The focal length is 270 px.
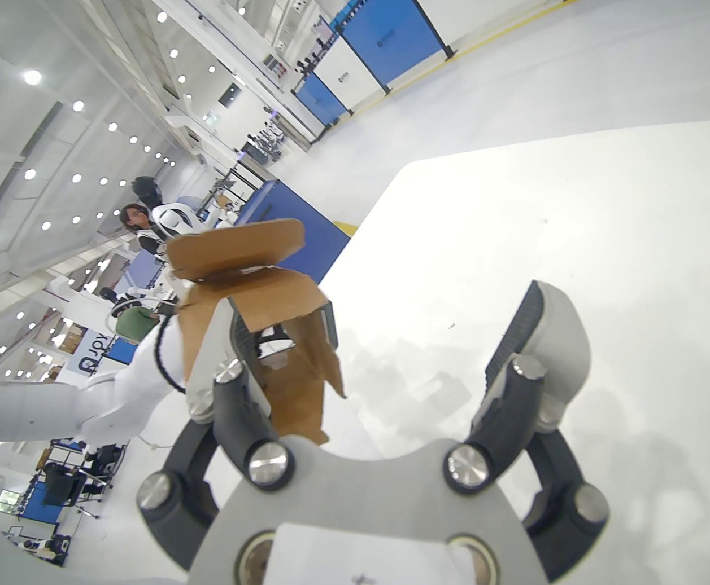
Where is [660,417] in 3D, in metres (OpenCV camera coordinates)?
(0.261, 0.108, 0.211)

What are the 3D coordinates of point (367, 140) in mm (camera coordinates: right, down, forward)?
(200, -2021, 3506)

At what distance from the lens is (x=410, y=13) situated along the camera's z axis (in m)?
2.97

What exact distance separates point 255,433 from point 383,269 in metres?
0.55

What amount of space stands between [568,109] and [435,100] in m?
1.68

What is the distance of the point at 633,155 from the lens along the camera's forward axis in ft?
1.10

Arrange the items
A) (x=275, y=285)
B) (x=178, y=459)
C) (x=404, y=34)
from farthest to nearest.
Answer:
(x=404, y=34), (x=275, y=285), (x=178, y=459)

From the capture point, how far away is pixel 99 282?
5.27 metres

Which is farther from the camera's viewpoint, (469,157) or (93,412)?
(469,157)

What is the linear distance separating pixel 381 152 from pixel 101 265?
19.570ft

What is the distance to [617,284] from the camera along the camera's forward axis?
0.28m

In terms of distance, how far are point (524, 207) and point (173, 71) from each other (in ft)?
23.23

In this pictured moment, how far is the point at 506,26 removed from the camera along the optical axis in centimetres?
251.6

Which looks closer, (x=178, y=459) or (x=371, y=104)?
(x=178, y=459)

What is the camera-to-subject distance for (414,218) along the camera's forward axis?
2.043 feet

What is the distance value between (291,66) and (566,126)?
18.065 ft

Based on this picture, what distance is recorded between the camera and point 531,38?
81.18 inches

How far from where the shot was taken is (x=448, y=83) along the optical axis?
2.70m

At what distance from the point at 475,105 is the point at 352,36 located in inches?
110.34

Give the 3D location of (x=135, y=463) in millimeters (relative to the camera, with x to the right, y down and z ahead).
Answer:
(-3105, 2433, 3768)

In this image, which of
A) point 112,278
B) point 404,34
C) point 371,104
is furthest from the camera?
point 112,278

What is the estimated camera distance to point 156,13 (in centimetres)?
370.8

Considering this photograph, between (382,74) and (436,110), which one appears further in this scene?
(382,74)
